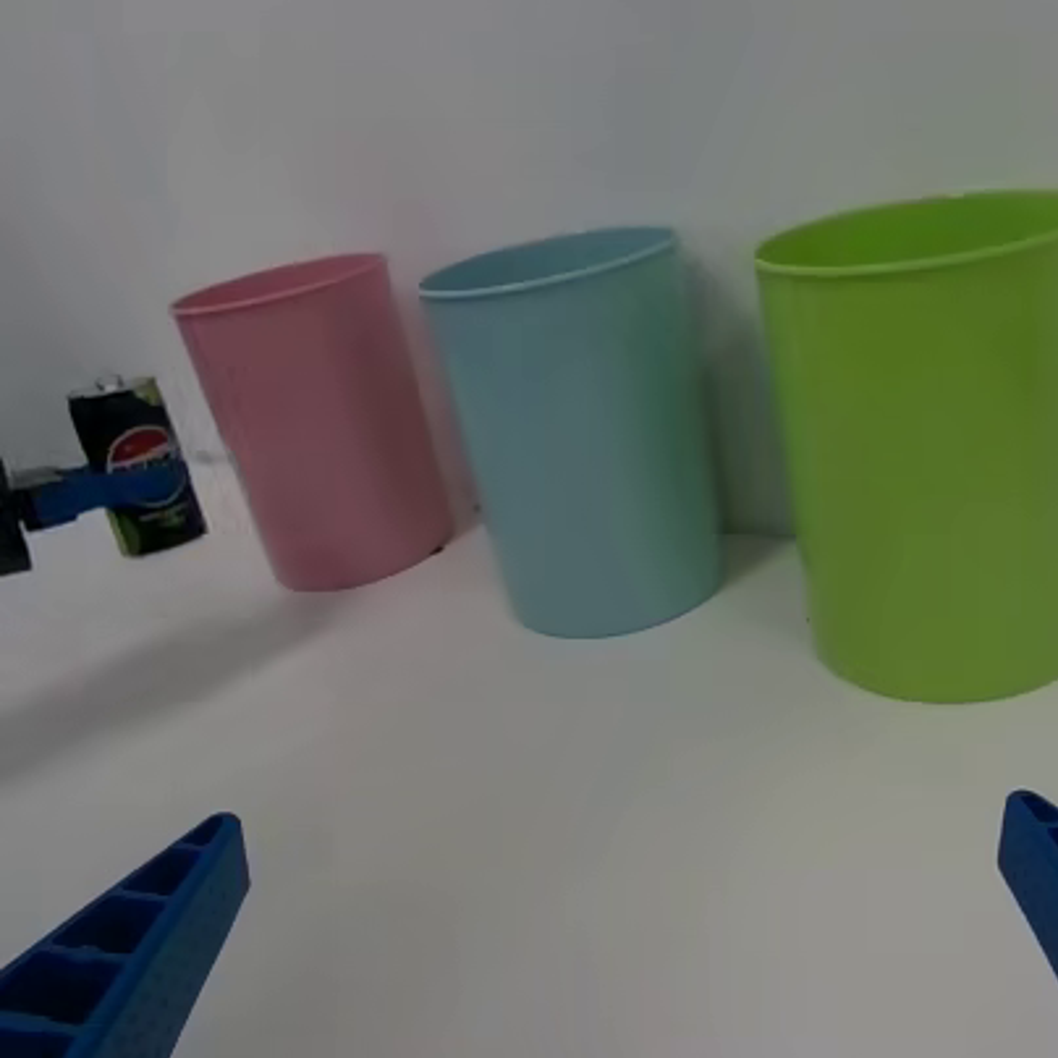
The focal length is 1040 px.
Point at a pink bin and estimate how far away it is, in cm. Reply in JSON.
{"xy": [315, 415], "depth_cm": 72.0}
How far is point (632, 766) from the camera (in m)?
0.521
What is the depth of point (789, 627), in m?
0.605
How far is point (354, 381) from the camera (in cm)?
72.5
